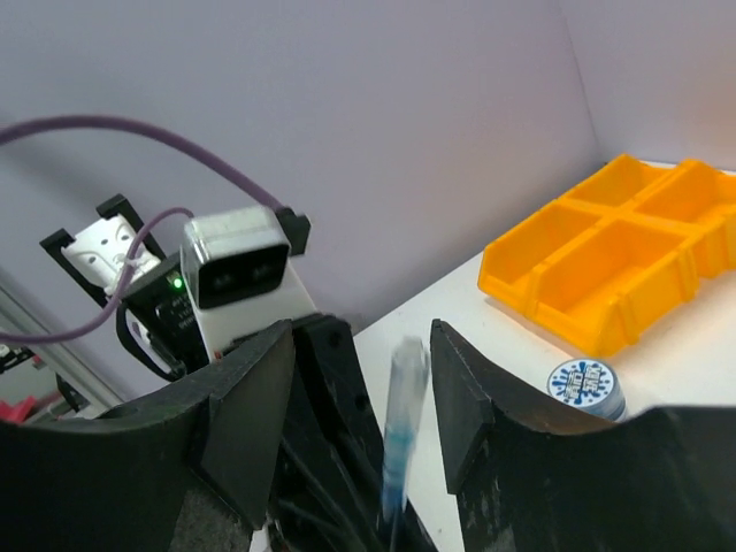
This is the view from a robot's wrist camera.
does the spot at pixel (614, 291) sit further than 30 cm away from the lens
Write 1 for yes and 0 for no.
1
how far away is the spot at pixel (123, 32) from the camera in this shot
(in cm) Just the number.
59.1
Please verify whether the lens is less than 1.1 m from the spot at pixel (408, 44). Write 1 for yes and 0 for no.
1
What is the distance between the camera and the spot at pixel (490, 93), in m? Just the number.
0.798
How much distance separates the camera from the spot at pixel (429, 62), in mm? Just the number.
744
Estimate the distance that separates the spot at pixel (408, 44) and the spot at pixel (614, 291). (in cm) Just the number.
49.1
